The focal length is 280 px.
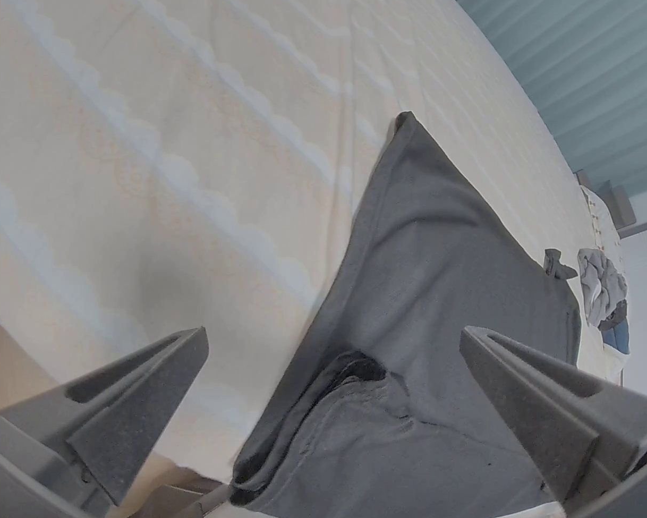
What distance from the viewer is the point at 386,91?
24.9 cm

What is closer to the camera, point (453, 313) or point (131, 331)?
point (131, 331)

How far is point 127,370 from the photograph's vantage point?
65 millimetres

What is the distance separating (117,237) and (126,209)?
0.014 metres

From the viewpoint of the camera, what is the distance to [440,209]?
23.4cm

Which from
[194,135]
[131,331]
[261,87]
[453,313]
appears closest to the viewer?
[131,331]

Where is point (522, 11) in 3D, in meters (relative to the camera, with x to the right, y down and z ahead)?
(1.008, -1.166, 0.805)

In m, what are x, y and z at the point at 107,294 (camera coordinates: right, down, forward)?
(-0.098, 0.020, 0.108)

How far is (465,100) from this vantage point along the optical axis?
0.378 meters

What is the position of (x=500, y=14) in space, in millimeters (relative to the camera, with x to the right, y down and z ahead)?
(912, -1185, 869)

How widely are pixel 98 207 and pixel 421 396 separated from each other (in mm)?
228

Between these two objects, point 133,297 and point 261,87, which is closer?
point 133,297

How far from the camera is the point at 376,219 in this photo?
195 millimetres

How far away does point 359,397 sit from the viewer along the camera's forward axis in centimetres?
16.1

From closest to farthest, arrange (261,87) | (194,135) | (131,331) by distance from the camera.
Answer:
(131,331)
(194,135)
(261,87)

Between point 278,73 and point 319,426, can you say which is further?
point 278,73

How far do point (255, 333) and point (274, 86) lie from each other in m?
0.168

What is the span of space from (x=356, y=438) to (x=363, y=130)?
22.7cm

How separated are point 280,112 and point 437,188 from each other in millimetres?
157

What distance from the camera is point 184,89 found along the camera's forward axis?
0.450 ft

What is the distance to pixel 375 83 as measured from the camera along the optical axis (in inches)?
9.61

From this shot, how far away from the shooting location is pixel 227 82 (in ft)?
0.509

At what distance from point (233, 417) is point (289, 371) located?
3.7 centimetres
